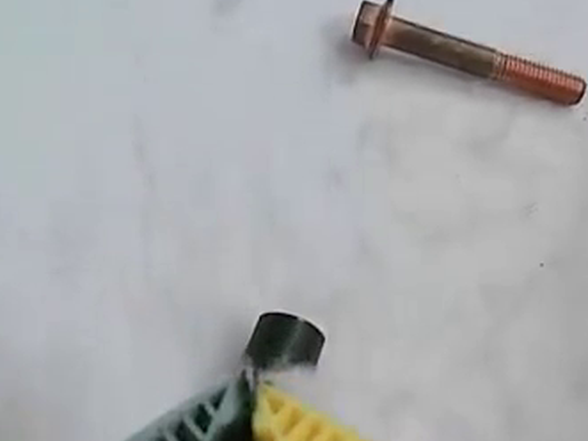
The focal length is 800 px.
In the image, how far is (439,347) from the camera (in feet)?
0.67

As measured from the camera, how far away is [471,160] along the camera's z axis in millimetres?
232

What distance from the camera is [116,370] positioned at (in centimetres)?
19.8

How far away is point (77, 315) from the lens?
0.672 feet

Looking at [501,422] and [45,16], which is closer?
[501,422]

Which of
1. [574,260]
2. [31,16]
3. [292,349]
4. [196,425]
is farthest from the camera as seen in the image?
[31,16]

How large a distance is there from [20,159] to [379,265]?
0.10 meters

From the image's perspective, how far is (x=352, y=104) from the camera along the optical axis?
0.789 feet

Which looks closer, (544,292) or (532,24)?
(544,292)

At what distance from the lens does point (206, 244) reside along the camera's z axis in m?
0.22

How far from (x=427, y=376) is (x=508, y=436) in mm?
24

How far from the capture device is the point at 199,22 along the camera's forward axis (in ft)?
0.83

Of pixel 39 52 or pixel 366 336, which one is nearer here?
pixel 366 336

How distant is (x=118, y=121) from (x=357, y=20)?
0.08 m

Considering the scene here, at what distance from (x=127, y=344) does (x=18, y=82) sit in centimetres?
9.1

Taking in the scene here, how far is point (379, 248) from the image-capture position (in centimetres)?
21.7

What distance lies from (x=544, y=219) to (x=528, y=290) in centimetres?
2.3

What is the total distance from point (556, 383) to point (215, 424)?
0.380ft

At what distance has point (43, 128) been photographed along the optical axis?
0.23 metres

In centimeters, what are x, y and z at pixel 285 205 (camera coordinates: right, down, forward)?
(-0.2, -0.4, 22.3)

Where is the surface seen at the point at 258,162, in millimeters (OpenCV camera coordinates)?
(-10, -17, 229)

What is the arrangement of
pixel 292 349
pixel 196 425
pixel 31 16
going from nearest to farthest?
pixel 196 425 < pixel 292 349 < pixel 31 16

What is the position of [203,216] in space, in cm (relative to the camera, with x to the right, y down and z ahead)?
(-2.5, -0.1, 22.0)
